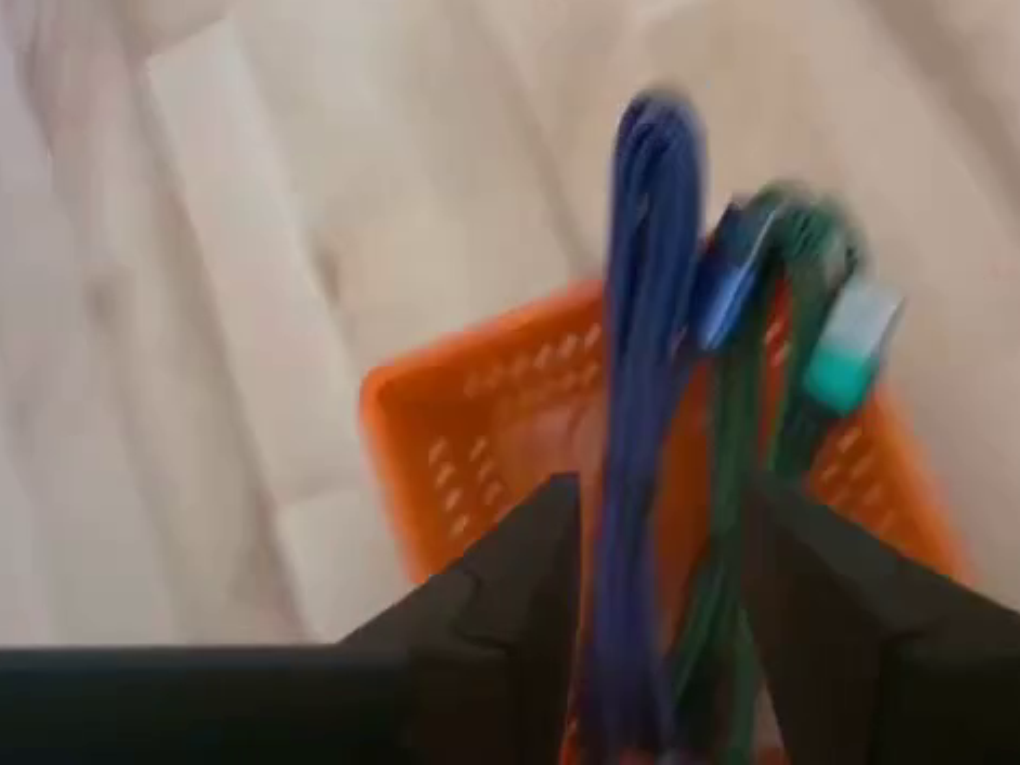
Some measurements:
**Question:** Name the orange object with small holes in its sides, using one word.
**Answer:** Basket

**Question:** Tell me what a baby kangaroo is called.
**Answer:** A joey

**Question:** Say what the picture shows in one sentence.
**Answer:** A blurry view shows black gripper jaws by bundled blue and green cords over an orange basket on a pale wooden surface.

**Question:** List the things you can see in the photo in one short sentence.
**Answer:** There is an orange basket, a blue bundle and a green bundle of cords, black gripper jaws and a pale wooden surface.

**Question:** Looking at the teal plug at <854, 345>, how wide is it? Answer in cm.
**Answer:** 1.3 centimeters

